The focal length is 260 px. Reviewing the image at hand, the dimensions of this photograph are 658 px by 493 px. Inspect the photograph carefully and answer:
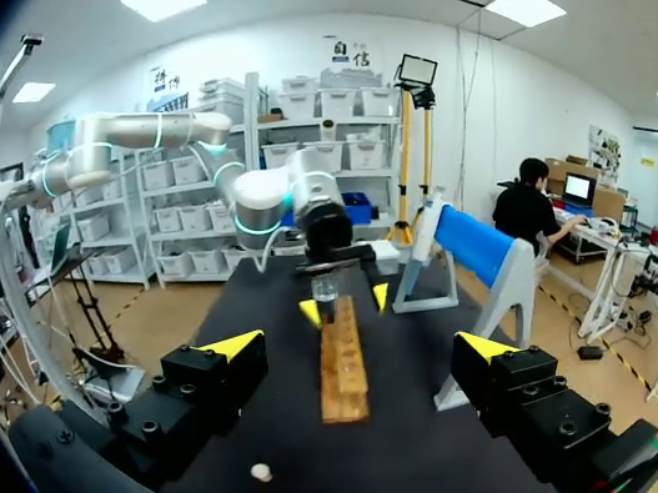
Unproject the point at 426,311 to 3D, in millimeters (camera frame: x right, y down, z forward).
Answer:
(228, 156, 582)

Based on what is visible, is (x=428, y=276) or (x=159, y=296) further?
(x=159, y=296)

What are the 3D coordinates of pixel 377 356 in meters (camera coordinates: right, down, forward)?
(0.089, 0.210, 0.466)

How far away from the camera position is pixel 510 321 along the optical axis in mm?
1538

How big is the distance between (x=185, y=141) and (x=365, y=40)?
7.571ft

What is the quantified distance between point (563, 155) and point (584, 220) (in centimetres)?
208.4

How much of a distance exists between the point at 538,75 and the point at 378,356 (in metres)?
3.751

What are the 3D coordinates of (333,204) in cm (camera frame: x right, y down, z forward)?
(0.7, -6.4, 39.2)

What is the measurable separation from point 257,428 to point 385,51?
2.858 m

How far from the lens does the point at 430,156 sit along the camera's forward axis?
2.459m

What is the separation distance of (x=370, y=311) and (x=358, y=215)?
4.819 feet

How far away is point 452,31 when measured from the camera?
6.229 feet

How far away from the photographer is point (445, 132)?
232.4 cm

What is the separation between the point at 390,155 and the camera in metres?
2.359

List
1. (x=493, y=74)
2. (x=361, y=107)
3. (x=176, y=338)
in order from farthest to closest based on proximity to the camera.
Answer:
1. (x=493, y=74)
2. (x=361, y=107)
3. (x=176, y=338)

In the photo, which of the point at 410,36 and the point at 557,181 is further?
the point at 557,181

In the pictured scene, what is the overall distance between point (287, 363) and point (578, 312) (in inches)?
90.17

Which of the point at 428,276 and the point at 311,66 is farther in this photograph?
the point at 311,66

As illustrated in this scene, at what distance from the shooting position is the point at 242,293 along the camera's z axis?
0.718m

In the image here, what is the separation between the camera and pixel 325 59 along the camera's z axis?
81.65 inches

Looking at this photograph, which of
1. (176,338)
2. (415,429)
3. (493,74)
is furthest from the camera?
(493,74)

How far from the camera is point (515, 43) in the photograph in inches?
70.53

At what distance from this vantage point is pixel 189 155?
2.303m
